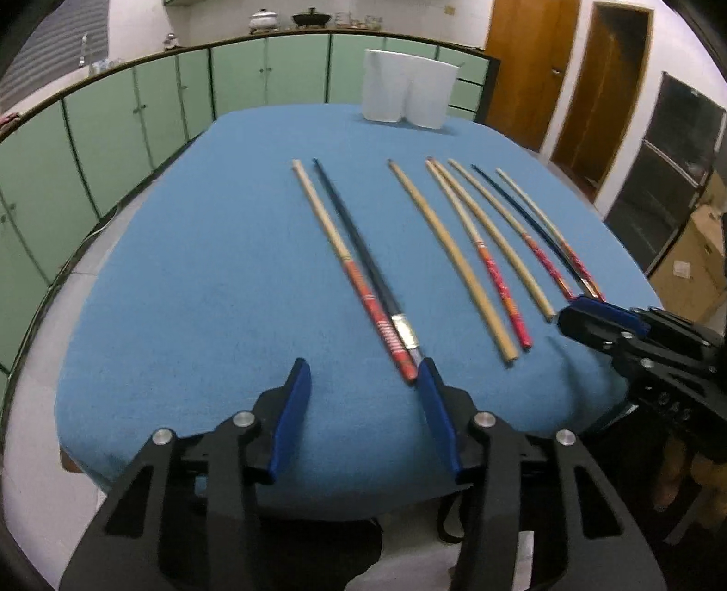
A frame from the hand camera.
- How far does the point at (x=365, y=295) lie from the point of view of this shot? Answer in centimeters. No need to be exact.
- approximately 16 cm
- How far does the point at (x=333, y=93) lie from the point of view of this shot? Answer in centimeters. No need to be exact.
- approximately 167 cm
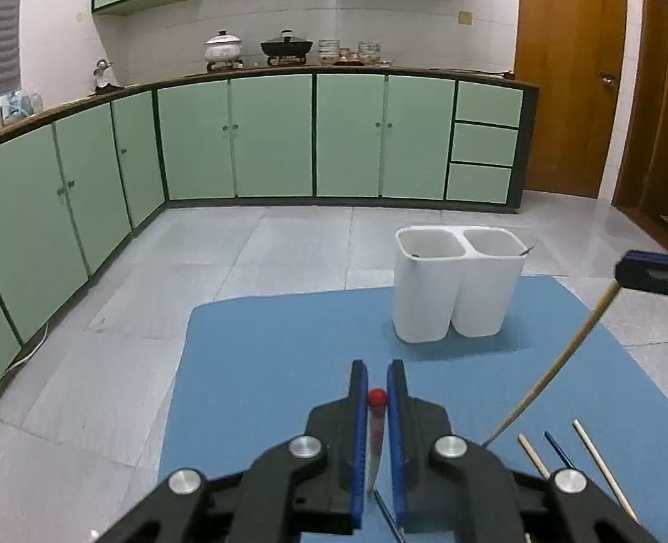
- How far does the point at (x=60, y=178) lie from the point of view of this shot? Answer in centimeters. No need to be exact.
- approximately 123 cm
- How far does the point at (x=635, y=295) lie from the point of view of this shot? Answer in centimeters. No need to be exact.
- approximately 136 cm
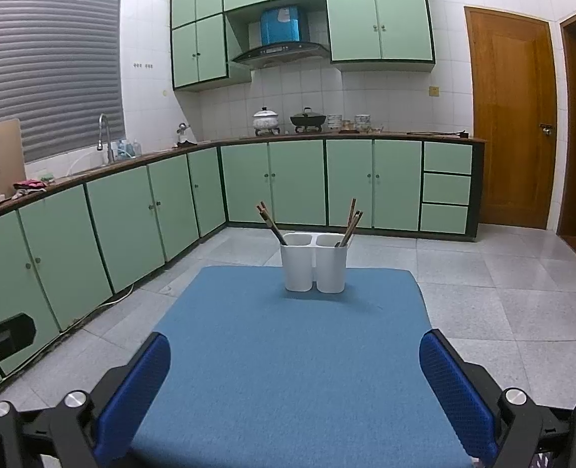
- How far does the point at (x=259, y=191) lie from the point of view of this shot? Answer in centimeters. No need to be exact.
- approximately 260 cm
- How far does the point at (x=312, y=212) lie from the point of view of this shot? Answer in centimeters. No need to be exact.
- approximately 249 cm
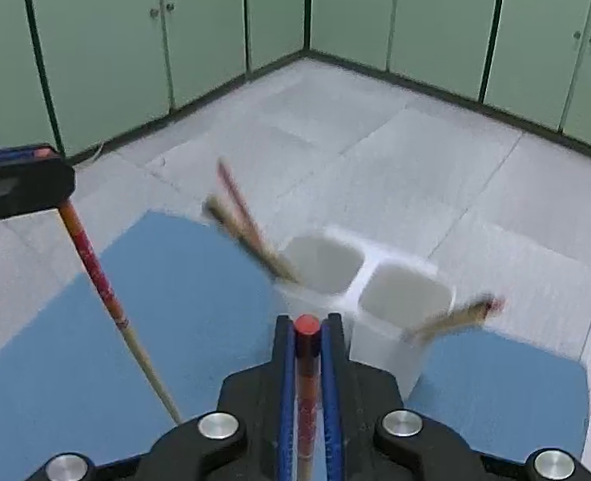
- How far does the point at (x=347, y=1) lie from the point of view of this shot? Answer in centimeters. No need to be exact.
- approximately 207 cm
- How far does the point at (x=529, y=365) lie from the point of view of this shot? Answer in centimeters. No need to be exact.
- approximately 47 cm
